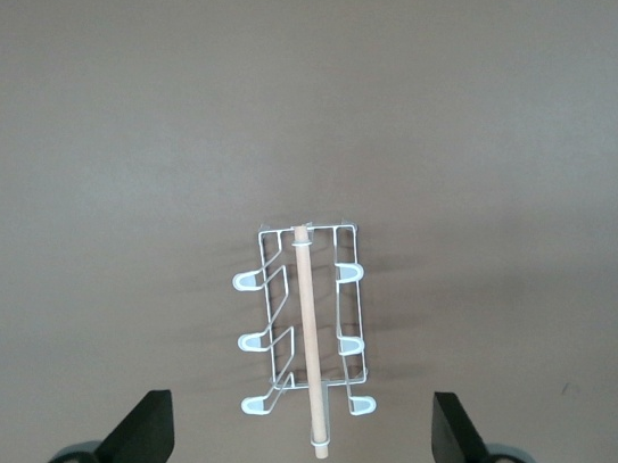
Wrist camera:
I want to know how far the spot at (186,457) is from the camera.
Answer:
64.8 centimeters
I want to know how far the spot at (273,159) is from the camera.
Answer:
61.3 centimeters
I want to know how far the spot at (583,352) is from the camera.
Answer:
62.0 centimeters
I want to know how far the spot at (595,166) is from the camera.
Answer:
60.1 centimeters
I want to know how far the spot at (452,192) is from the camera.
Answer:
60.9 centimeters
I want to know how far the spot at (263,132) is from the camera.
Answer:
61.1 centimeters
